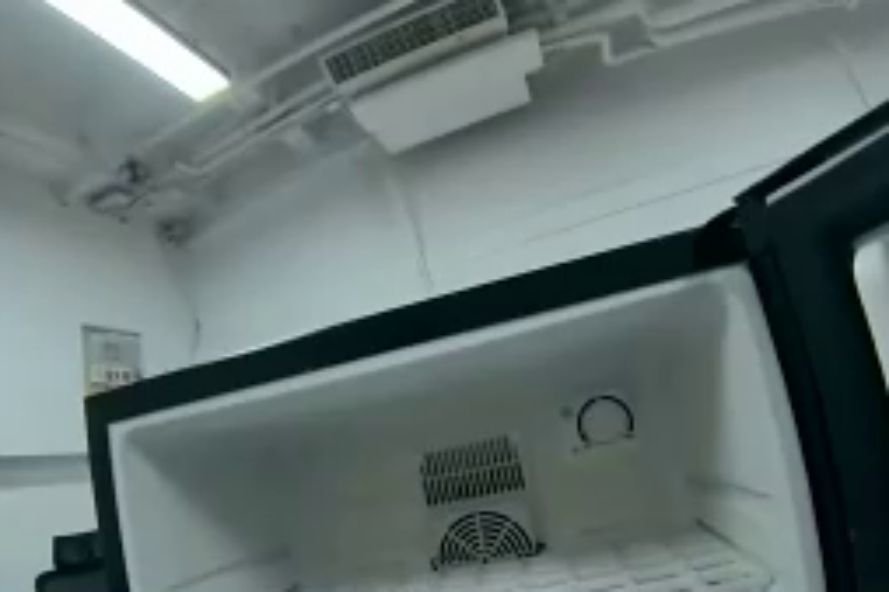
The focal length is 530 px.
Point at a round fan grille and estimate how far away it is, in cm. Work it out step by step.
Position in the image: (477, 537)
Endpoints: (442, 542), (526, 530)
Apparent size = √((526 - 442)² + (542 - 530)²) = 85 px
Physical size ≈ 7.2 cm
Depth = focal length × physical size / apparent size = 530 × 7.2 / 85 = 44.9 cm
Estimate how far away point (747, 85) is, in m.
2.41
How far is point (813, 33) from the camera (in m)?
2.26
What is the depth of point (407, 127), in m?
2.86
